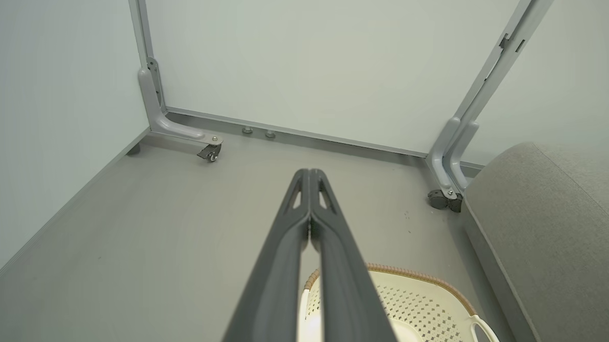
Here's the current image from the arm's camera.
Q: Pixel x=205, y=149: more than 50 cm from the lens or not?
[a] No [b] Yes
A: b
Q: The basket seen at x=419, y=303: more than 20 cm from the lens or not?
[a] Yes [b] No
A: a
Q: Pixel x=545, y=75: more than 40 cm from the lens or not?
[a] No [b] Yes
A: b
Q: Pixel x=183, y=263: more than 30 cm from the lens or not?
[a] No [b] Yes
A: b
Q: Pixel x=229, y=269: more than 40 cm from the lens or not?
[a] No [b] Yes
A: b
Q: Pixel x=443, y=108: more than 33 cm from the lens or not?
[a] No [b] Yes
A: b
